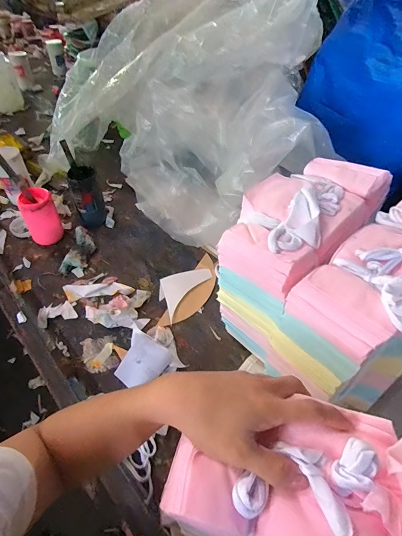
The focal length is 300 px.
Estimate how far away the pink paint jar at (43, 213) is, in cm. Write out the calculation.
Opposite edges: (30, 188), (55, 244)
Real size ~ 17.8 cm
Size in pixels = sqrt((55 - 30)**2 + (244 - 188)**2) = 61 px
Depth = focal length * real size / size in pixels = 300 * 17.8 / 61 = 87.5 cm
